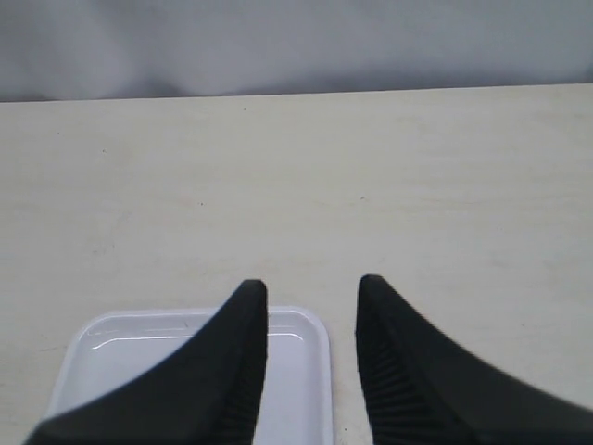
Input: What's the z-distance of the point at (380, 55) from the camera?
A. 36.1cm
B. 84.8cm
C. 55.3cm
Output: C
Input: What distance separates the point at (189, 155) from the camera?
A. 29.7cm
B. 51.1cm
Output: B
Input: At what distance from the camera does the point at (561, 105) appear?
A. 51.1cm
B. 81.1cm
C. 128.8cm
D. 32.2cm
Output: A
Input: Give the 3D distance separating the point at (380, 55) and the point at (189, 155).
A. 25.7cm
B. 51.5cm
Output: A
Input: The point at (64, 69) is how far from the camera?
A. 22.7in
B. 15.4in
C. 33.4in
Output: A
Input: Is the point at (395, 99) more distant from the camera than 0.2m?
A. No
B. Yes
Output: B
